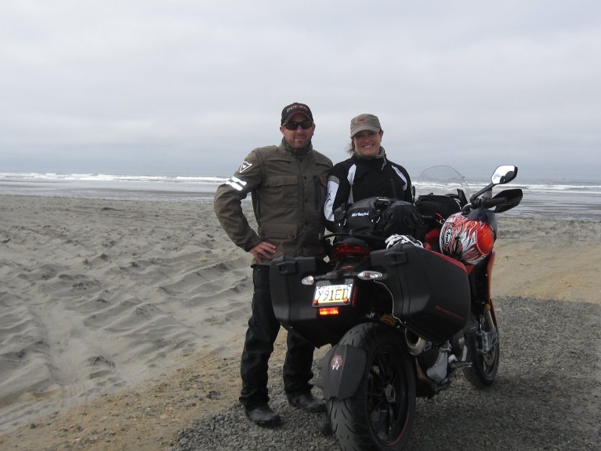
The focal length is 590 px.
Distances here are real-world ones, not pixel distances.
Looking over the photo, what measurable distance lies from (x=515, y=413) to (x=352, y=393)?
4.68ft

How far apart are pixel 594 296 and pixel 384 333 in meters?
4.94

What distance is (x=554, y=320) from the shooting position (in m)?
5.75

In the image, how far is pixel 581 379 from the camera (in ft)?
13.5

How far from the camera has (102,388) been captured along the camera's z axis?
14.3 ft

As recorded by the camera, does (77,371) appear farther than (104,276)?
No

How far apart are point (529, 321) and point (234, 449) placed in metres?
3.69

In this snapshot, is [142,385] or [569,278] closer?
[142,385]

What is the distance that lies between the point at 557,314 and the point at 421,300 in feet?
12.4

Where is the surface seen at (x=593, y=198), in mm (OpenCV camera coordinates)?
(15063, -1409, 29756)

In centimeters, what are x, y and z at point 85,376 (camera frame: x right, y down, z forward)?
(-164, 115, 461)

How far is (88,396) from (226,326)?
194 cm

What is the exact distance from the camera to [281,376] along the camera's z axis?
4398mm

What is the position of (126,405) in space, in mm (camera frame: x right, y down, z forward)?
(-1144, 1186, 3975)

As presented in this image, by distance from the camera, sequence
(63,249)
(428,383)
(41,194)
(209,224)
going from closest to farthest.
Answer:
(428,383) → (63,249) → (209,224) → (41,194)

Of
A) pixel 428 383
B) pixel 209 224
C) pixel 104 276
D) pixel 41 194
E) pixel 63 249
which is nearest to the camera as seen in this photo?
pixel 428 383

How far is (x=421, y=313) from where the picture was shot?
2815mm

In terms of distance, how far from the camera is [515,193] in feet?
12.5

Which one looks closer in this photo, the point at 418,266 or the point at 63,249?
the point at 418,266

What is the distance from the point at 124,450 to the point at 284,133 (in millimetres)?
2074

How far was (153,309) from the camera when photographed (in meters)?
6.31

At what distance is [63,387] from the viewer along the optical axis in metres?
4.40

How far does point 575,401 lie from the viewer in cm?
368
